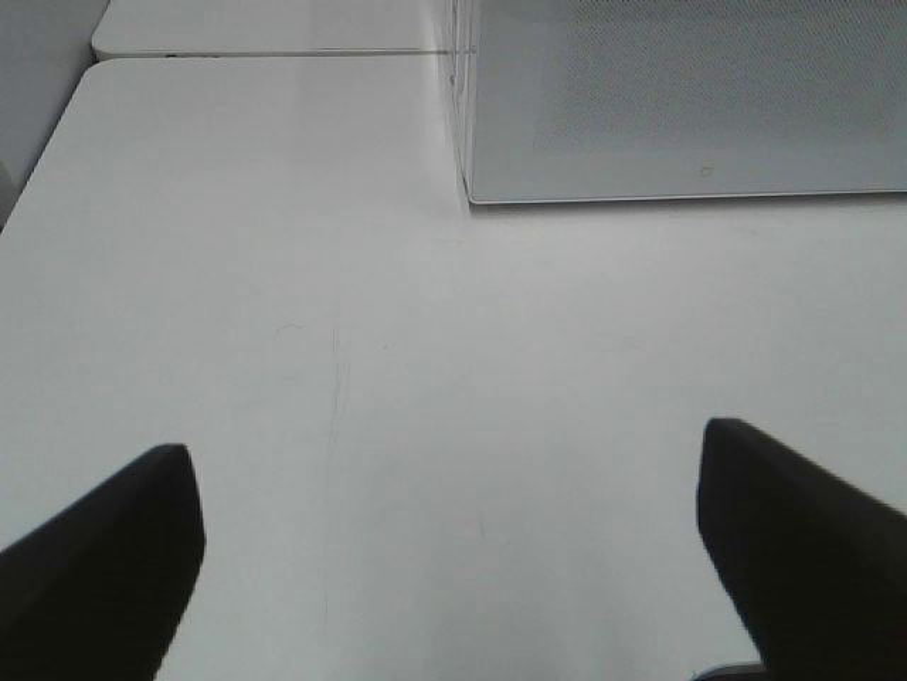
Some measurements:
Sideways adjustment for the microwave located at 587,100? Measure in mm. Roughly 95 mm to the right.
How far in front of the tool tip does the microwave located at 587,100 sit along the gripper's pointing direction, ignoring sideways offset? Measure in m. Still 0.377 m.
